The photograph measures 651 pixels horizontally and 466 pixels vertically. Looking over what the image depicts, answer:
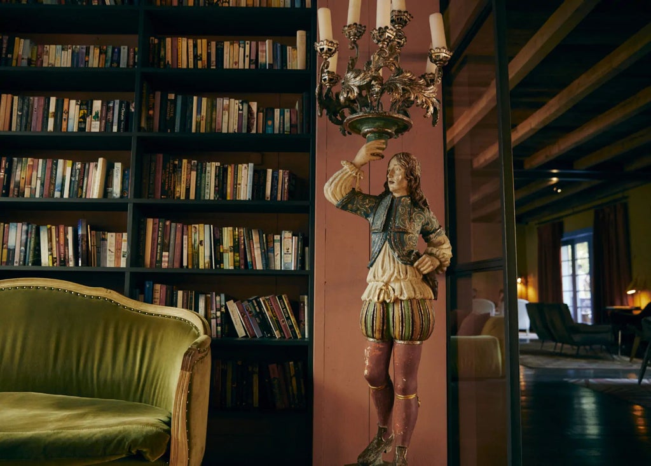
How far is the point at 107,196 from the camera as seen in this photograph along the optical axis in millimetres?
2750

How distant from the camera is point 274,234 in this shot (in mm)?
2854

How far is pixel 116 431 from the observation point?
5.82ft

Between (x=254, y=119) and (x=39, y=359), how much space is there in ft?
5.13

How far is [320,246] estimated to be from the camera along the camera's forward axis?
104 inches

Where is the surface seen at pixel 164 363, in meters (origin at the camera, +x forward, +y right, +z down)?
(2.27, -0.71, 0.57)

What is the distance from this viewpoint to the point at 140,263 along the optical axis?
8.86ft

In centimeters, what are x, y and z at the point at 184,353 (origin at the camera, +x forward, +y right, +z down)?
(205, -56, 48)

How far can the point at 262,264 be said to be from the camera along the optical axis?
2705mm

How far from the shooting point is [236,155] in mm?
3053

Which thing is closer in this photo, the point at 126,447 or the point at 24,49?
the point at 126,447

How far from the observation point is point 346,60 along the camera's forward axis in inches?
108

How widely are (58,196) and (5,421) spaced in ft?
4.19

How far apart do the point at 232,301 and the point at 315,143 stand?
928 millimetres

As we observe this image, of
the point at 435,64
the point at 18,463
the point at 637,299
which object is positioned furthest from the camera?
the point at 637,299

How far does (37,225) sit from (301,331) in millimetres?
1616

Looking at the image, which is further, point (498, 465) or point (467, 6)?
point (467, 6)

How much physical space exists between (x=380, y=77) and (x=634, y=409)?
13.2ft

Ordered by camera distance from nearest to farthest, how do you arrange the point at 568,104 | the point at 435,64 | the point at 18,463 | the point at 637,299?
the point at 18,463 → the point at 435,64 → the point at 568,104 → the point at 637,299

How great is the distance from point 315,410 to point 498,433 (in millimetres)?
903

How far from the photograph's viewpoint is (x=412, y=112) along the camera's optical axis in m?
2.74

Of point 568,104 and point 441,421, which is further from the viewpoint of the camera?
point 568,104

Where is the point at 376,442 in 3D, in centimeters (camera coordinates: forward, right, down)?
(203, 20, 82)
